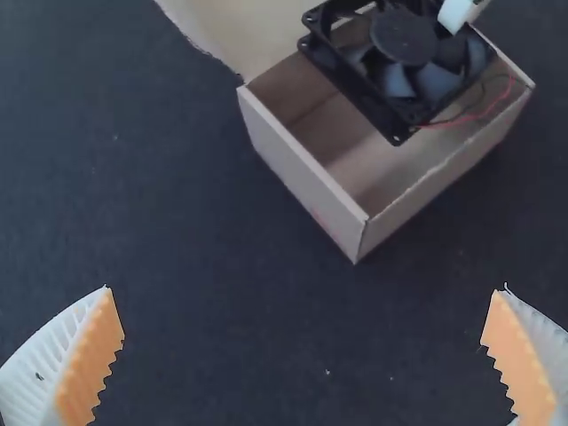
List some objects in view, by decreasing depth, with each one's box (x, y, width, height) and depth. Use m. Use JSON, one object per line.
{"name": "cardboard box", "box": [192, 0, 342, 263], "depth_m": 0.381}
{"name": "black cooling fan", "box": [298, 0, 197, 146], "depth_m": 0.259}

